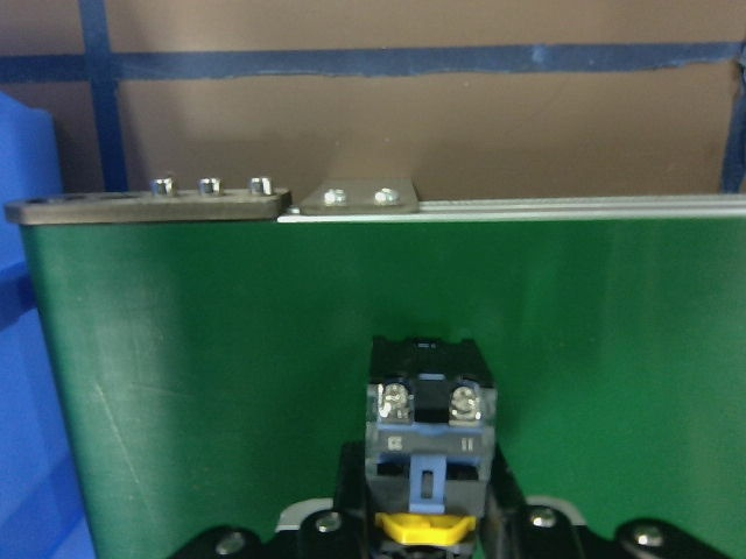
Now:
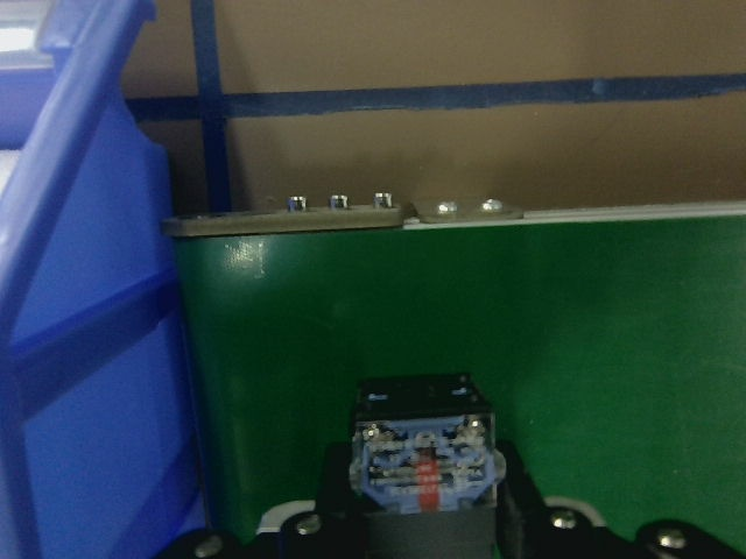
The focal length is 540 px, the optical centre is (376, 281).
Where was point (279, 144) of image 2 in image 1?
[177, 113]
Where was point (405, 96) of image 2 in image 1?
[318, 60]
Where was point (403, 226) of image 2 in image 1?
[278, 218]
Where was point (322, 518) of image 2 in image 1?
on the gripper
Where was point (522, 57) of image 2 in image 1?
[452, 18]
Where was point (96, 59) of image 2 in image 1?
out of view
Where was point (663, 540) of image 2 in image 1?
on the gripper
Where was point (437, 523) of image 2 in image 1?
on the gripper
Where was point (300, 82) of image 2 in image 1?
[198, 40]
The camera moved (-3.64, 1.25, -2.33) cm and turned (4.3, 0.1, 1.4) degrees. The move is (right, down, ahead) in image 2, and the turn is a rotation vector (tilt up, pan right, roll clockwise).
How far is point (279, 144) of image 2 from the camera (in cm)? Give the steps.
In image 1: (177, 113)
Lens distortion: small
Corrected for the turn = (177, 113) rotated by (-4.3, -0.1, -1.4) degrees = (176, 161)
Parallax in x = 176 − 279 = -103 px
Pixels from centre = 176 − 376 = -200 px
Depth = (focal length × move right − pixels from centre × move ahead) ÷ parallax = (540 × (-3.64) − (-200) × (-2.33)) ÷ (-103) = (-1965.6 − 466) ÷ (-103) = -2431.6 ÷ (-103) = 23.6 cm
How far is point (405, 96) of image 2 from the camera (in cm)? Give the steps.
In image 1: (318, 60)
Lens distortion: small
Corrected for the turn = (318, 60) rotated by (-4.3, -0.1, -1.4) degrees = (314, 107)
Parallax in x = 314 − 405 = -91 px
Pixels from centre = 314 − 376 = -62 px
Depth = (focal length × move right − pixels from centre × move ahead) ÷ parallax = (540 × (-3.64) − (-62) × (-2.33)) ÷ (-91) = (-1965.6 − 144.46) ÷ (-91) = -2110.06 ÷ (-91) = 23.2 cm
